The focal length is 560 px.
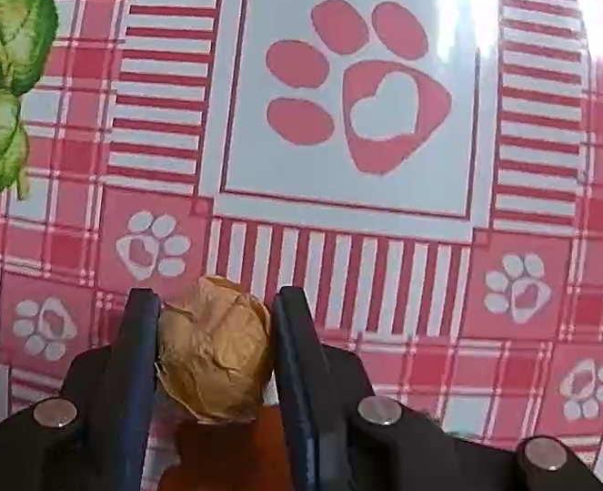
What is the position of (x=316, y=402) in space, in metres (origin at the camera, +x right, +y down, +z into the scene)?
(0.003, 0.026, 0.089)

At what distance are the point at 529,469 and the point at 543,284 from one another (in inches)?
3.42

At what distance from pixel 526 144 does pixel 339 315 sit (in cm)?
7.0

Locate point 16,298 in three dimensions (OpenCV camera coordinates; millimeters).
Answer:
(-83, 18, 150)

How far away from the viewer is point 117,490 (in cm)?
7.1

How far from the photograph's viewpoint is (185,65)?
14.5cm

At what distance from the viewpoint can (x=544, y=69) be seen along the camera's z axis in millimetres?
145

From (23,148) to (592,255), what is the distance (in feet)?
0.56

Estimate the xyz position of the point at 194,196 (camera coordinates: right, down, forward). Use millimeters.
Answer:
(-29, -13, 148)

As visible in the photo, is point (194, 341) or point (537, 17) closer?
point (194, 341)

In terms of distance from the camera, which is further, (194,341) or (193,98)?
(193,98)

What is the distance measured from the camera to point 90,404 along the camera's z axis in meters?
0.09

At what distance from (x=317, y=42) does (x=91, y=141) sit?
69 millimetres

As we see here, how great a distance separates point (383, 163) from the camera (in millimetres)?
148

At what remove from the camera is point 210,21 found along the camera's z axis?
144 mm

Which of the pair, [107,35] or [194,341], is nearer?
[194,341]

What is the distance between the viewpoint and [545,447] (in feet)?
0.25

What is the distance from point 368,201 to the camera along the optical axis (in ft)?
0.49

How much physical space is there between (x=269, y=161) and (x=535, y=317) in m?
0.09

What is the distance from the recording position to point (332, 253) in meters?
0.15

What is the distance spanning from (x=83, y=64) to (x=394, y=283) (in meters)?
0.11
